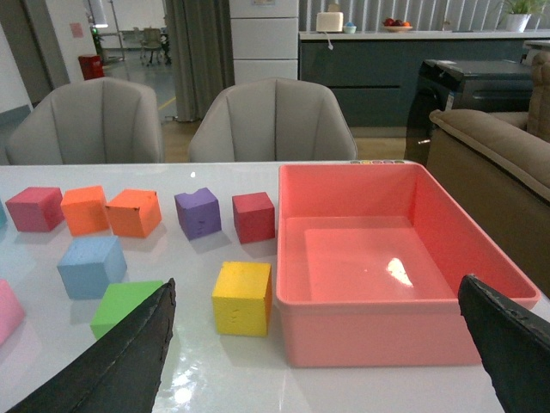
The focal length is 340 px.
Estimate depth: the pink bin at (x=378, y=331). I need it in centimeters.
The camera is 33.0 centimeters from the pink bin at (x=378, y=331).
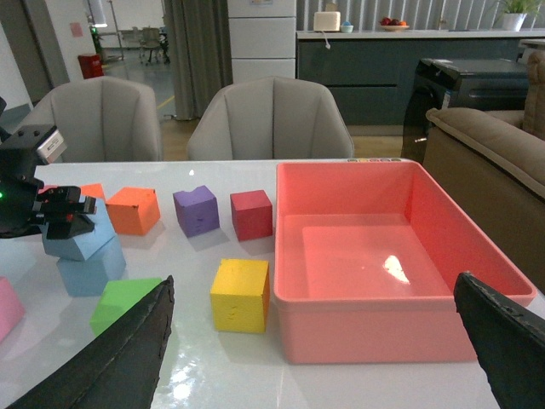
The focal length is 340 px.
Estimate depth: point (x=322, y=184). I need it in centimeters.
The camera is 60.6 centimeters from point (x=322, y=184).
